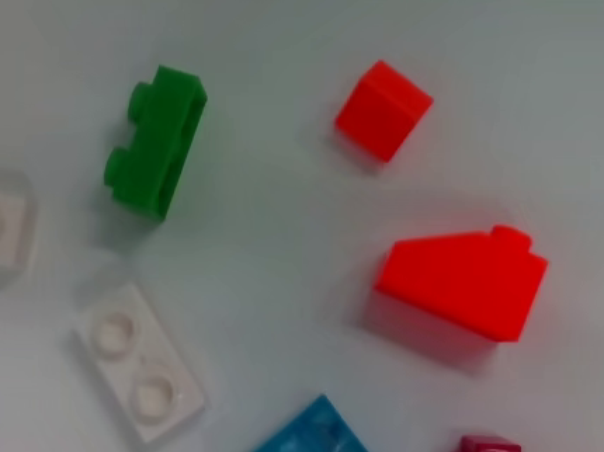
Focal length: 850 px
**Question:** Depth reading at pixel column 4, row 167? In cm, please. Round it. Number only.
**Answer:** 20

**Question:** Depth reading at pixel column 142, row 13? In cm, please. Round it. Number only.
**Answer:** 20

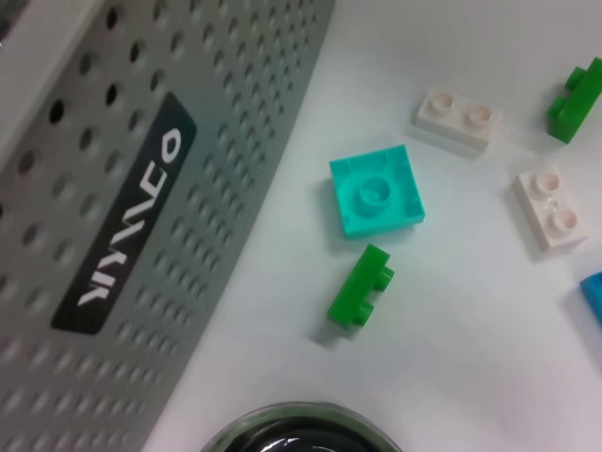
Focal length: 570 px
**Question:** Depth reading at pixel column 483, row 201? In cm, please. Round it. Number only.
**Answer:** 23

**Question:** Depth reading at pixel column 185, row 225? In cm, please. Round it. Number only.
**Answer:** 16

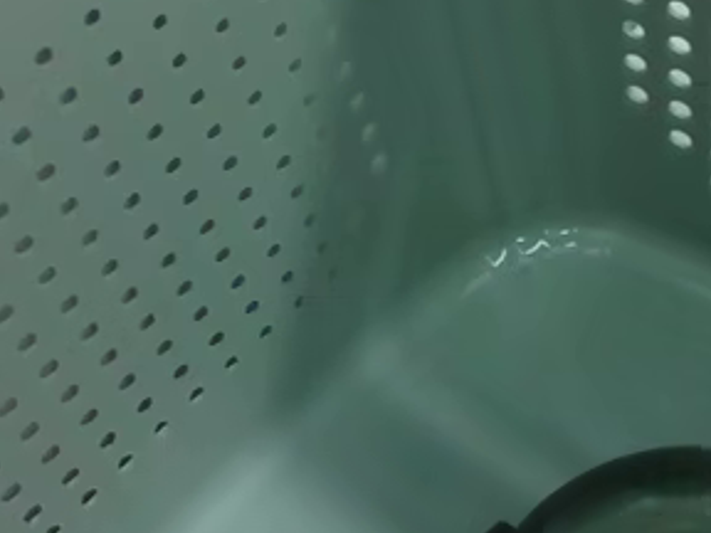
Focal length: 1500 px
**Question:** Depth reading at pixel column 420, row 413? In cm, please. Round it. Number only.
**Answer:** 35

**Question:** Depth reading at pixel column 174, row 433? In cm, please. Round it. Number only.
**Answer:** 33

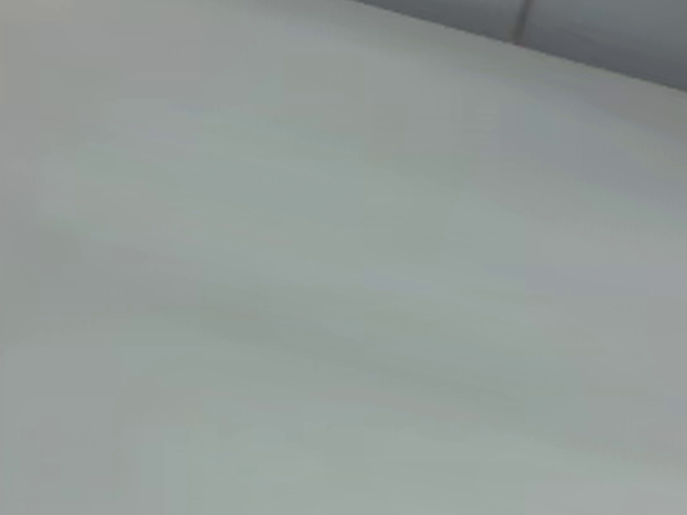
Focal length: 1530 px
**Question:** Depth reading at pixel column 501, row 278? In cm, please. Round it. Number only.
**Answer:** 60

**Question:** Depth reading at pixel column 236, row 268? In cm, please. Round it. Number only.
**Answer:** 56

